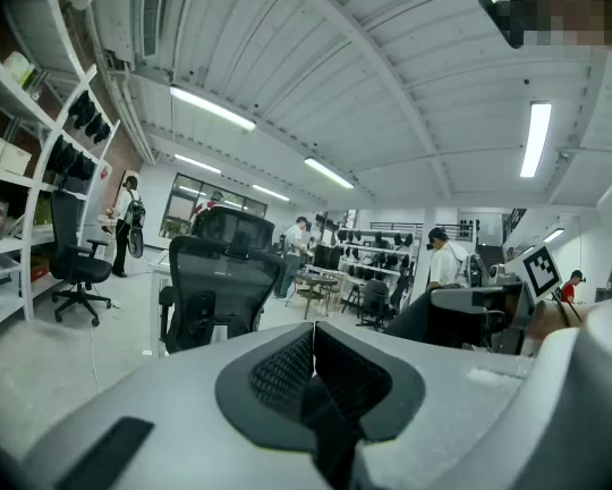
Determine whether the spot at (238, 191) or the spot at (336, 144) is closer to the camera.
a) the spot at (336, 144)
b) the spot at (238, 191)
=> a
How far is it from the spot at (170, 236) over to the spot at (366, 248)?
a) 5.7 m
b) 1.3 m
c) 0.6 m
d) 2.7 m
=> a
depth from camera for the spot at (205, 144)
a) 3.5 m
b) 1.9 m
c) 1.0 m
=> a
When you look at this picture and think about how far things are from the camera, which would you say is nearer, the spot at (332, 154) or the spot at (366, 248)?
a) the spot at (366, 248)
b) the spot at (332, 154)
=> b
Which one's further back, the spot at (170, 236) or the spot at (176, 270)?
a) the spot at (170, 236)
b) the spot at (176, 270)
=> a
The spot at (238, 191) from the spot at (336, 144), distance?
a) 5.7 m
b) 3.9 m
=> b
